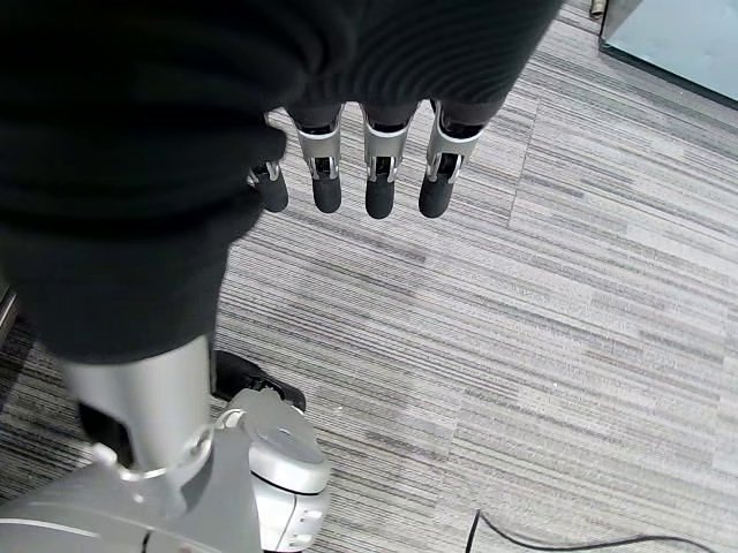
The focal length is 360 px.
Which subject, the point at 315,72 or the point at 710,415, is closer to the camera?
the point at 315,72

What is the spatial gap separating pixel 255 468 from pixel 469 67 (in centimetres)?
32.5

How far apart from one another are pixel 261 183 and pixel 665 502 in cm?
79.7

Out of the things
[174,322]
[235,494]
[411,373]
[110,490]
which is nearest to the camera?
[174,322]

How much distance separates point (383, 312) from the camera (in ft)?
1.995

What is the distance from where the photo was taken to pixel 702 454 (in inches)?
24.08

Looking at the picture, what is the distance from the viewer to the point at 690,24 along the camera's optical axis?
25.68 inches

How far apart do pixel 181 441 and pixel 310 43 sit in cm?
9.5

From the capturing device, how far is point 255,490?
303mm

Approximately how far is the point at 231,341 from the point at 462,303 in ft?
1.276

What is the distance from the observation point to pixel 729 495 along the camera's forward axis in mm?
600

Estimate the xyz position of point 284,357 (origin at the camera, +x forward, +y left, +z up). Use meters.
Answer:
(0.576, 0.106, -0.101)

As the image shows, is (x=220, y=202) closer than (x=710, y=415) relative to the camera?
Yes

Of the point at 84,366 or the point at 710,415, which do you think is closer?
the point at 84,366

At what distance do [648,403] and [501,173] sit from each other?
18.80 inches

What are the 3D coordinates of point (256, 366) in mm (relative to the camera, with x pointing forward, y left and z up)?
(562, 146, -113)

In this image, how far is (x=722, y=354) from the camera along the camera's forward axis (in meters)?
0.663

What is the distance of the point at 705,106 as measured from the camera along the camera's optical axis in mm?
790

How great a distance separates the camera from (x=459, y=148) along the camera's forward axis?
134mm

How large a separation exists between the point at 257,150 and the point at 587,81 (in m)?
0.960

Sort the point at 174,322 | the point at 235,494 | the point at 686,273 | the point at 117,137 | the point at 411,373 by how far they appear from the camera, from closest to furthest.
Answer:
the point at 117,137
the point at 174,322
the point at 235,494
the point at 411,373
the point at 686,273

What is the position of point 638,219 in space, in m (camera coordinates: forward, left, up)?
(0.705, -0.553, 0.143)

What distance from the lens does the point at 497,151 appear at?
0.704 metres
